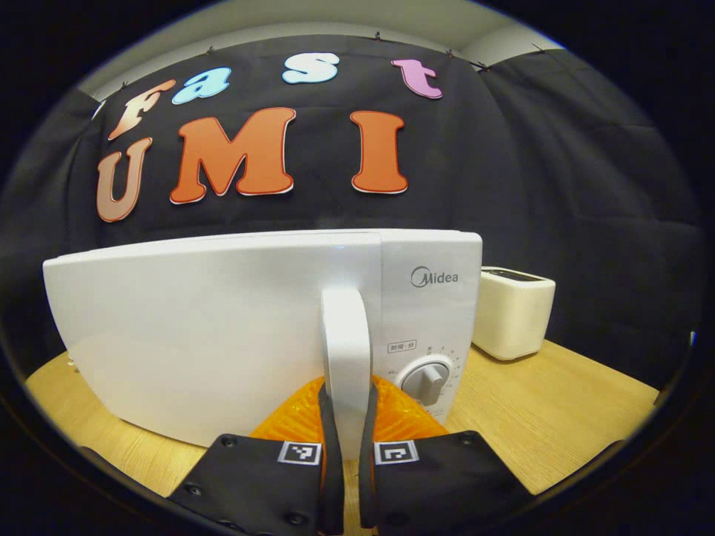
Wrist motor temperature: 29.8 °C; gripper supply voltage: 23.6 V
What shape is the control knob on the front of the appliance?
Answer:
The control knob is round.
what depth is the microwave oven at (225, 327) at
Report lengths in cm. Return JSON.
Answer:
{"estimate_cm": 11.4}
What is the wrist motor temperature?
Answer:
The wrist motor temperature is 29.8 °C.
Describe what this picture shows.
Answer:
A gripper with black and orange fingers is at the handle of a white Midea microwave on a wooden table, with a cream-coloured appliance nearby and colourful letters on a black curtain behind.
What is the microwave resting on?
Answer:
The microwave is on a light wooden table.
